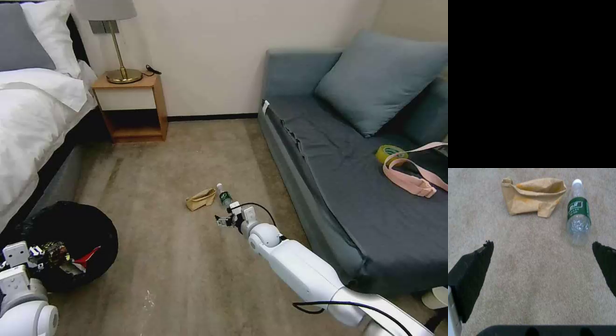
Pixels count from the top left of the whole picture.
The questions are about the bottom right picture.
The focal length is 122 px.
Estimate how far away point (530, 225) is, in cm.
36.3
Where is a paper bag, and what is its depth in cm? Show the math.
Position in the image: (533, 196)
Edge pixels: (503, 197), (561, 197)
Size in the image = 561 - 503 = 58 px
Real size: about 17.2 cm
Depth = focal length * real size / size in the image = 122 * 17.2 / 58 = 36.2 cm
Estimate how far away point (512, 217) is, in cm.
37.6
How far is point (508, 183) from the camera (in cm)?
34.0
